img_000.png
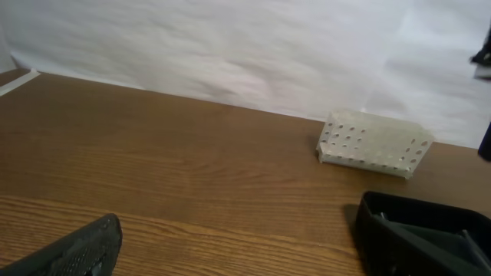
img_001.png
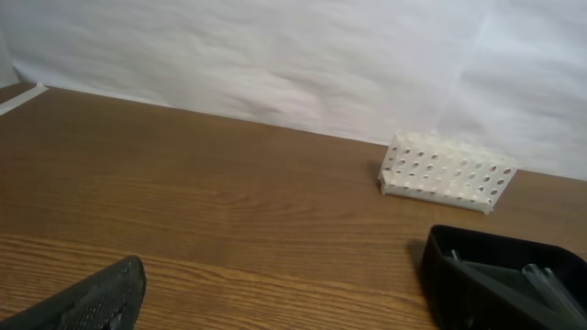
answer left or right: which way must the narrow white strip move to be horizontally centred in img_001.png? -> right
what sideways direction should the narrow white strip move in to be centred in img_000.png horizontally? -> right
